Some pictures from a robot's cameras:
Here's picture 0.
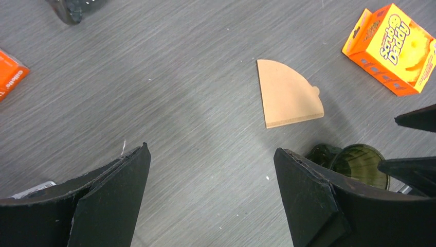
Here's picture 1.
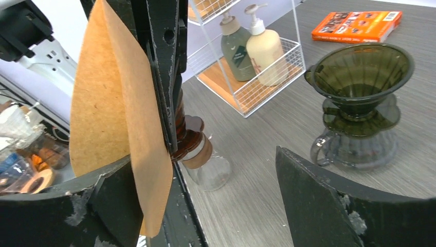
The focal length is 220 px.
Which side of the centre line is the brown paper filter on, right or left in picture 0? right
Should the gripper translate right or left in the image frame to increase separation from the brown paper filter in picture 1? right
